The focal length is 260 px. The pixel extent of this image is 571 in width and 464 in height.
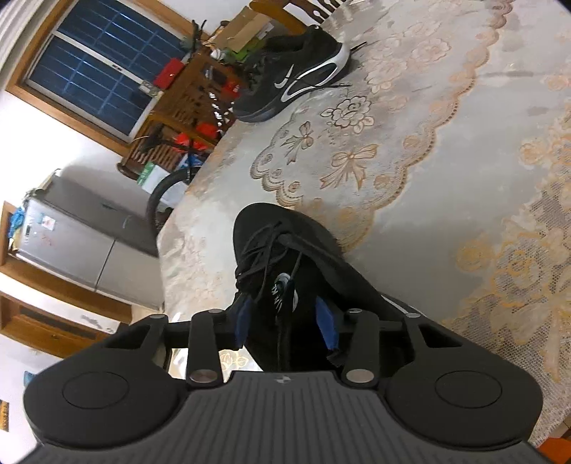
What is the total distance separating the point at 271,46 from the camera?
0.40 metres

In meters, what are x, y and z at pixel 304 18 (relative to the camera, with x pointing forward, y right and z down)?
(0.651, 0.068, -0.690)

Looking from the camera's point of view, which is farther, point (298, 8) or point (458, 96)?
point (298, 8)

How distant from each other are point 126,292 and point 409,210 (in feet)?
7.40

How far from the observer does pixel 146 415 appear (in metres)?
0.04

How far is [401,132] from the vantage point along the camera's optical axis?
280 mm

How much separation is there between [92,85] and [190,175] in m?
1.50

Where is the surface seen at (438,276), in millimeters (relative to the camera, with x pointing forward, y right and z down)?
(197, 132, 37)

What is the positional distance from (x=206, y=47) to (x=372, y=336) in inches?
81.52

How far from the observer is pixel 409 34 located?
0.33m

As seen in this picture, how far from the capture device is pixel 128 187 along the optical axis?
6.883ft

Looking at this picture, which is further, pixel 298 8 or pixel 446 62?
pixel 298 8

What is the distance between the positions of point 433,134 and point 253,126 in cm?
41.8

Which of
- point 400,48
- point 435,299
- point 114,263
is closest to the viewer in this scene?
point 435,299

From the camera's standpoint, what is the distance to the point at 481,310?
6.26 inches

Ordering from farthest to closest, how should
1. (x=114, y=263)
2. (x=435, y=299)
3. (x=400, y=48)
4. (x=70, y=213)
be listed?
(x=114, y=263), (x=70, y=213), (x=400, y=48), (x=435, y=299)

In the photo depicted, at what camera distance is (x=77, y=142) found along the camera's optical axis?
65.91 inches

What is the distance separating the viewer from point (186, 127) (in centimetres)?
105.8

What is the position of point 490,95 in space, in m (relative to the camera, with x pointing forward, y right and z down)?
(0.203, 0.235, -0.156)

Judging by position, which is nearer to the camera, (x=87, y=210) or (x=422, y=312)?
(x=422, y=312)

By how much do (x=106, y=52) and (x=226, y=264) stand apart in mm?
2466

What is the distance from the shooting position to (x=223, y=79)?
1166 mm

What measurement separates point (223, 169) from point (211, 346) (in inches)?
21.73
